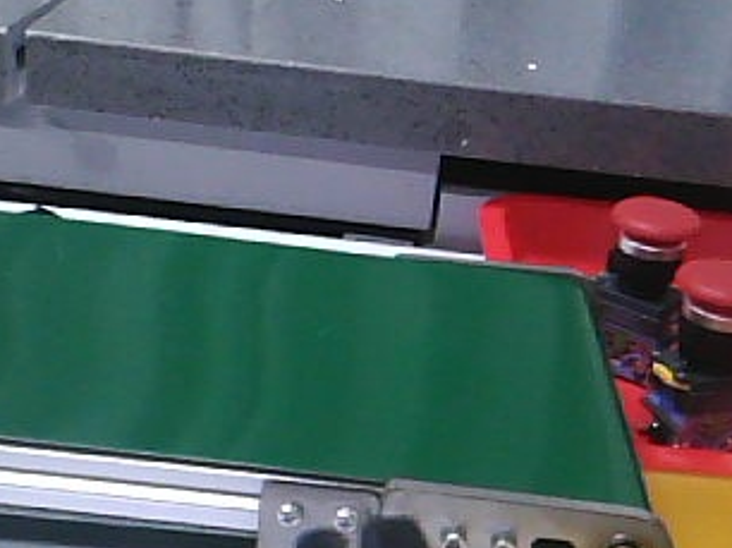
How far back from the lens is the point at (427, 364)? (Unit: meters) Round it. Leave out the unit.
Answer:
0.39
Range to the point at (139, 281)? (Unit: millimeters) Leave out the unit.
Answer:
419
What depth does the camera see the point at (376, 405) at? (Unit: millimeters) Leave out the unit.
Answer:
360
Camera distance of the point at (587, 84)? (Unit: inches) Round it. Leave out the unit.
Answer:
24
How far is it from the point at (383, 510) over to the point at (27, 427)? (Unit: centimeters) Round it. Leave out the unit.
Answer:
10
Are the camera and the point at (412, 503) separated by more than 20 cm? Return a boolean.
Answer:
true
